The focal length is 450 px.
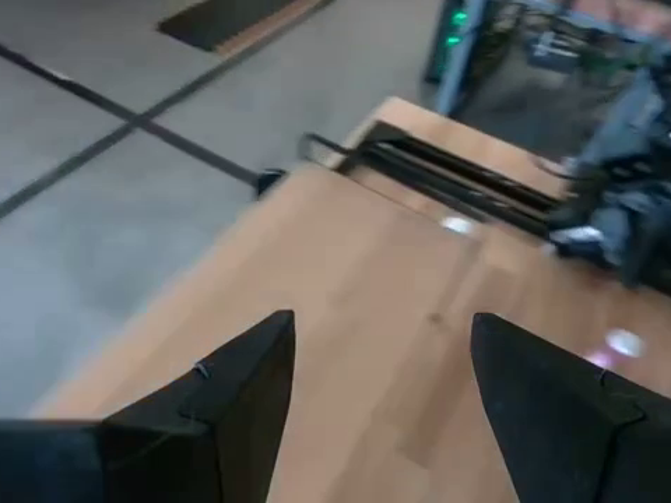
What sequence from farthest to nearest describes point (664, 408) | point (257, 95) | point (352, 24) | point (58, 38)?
point (352, 24) > point (58, 38) > point (257, 95) > point (664, 408)

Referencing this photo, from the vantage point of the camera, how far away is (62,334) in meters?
1.366

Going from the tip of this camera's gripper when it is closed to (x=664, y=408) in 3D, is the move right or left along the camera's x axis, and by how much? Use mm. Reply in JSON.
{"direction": "right", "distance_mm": 33}

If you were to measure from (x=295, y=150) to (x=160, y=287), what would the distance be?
0.848 meters

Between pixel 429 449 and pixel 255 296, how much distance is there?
24.2 centimetres

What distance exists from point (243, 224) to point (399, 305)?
0.163 metres

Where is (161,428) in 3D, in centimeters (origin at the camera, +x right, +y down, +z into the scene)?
(-2.1, 2.2, 5.6)

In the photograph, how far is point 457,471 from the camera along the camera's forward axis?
0.441 metres

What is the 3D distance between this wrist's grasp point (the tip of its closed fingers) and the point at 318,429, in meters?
0.231

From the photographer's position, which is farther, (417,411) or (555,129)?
(555,129)

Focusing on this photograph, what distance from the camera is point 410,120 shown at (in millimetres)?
789

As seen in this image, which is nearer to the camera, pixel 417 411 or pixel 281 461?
pixel 281 461

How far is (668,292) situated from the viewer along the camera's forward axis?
0.596 meters

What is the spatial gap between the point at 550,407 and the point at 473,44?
1.811m

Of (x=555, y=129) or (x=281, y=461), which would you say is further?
(x=555, y=129)

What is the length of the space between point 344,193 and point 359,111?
1.866 metres

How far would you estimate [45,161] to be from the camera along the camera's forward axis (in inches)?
71.63

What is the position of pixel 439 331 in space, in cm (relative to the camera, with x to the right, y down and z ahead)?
(12.5, 9.6, 53.7)

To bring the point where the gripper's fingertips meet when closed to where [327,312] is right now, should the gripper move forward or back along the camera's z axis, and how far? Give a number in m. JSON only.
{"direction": "forward", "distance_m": 0.265}

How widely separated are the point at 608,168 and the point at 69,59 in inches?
101.32

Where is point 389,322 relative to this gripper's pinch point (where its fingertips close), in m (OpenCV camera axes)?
(0.031, 0.038, 0.263)

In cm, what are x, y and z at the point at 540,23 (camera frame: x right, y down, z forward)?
(97.3, -108.5, 210.7)

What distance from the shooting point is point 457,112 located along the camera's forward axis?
6.288ft

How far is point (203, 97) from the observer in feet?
7.157

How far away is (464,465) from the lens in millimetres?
445

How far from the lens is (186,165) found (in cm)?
187.3

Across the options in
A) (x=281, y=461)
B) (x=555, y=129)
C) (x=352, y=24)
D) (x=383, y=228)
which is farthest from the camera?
(x=352, y=24)
